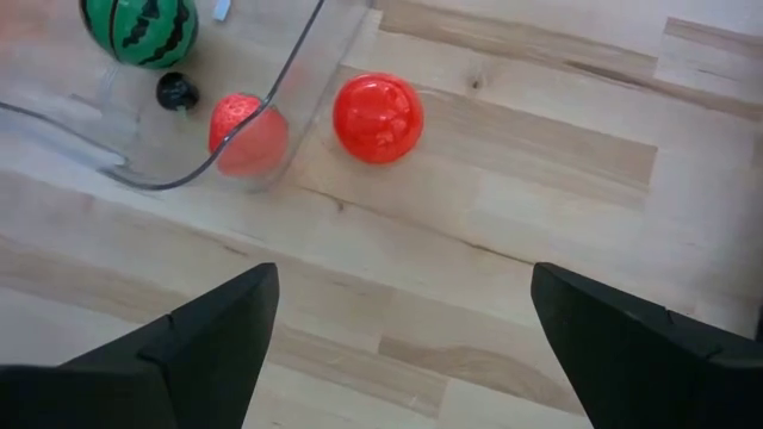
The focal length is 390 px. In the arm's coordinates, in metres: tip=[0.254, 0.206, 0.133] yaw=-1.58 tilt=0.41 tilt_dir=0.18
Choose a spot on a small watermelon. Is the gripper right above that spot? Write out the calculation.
Small watermelon: pixel (144, 30)
Spot straight below the gripper: (413, 250)
Offset right in the image ≈ -0.151 m
Offset up in the image ≈ 0.126 m
Image right, in the arm's axes = (cos(yaw), sin(yaw)) = (cos(-1.58), sin(-1.58)) = (-0.009, -1.000)
Image up, in the arm's axes = (-sin(yaw), cos(yaw)) = (1.000, -0.009)
Move = offset right · image right + offset up · image up = -0.151 · (-0.009, -1.000) + 0.126 · (1.000, -0.009) = (0.127, 0.150) m
Goal = tip + move = (0.254, 0.206) + (0.127, 0.150) = (0.381, 0.356) m
Distance to move = √(0.127² + 0.150²) = 0.197 m
Lined up (within 0.02 m)? 0.197 ≥ 0.02, so no
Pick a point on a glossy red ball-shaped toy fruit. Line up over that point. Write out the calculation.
Glossy red ball-shaped toy fruit: pixel (377, 105)
Spot straight below the gripper: (413, 250)
Offset right in the image ≈ -0.021 m
Offset up in the image ≈ 0.085 m
Image right, in the arm's axes = (cos(yaw), sin(yaw)) = (cos(-1.58), sin(-1.58)) = (-0.009, -1.000)
Image up, in the arm's axes = (-sin(yaw), cos(yaw)) = (1.000, -0.009)
Move = offset right · image right + offset up · image up = -0.021 · (-0.009, -1.000) + 0.085 · (1.000, -0.009) = (0.085, 0.020) m
Goal = tip + move = (0.254, 0.206) + (0.085, 0.020) = (0.339, 0.226) m
Distance to move = √(0.085² + 0.020²) = 0.087 m
Lined up to begin with (within 0.02 m)? 0.087 ≥ 0.02, so no
